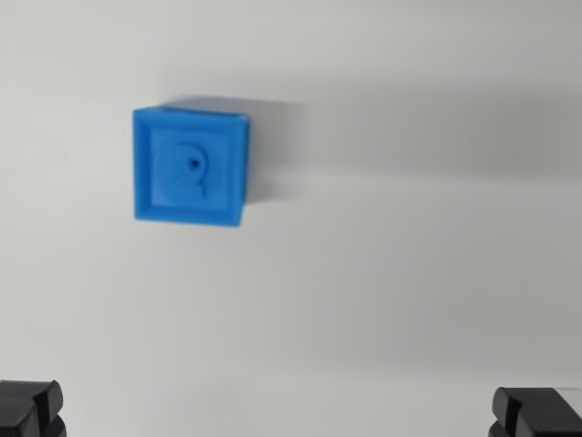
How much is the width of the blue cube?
To grasp the blue cube, the gripper must open about 5.4 centimeters.
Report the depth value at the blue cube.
Relative to the camera, the blue cube sits at a depth of 26.6 centimeters.
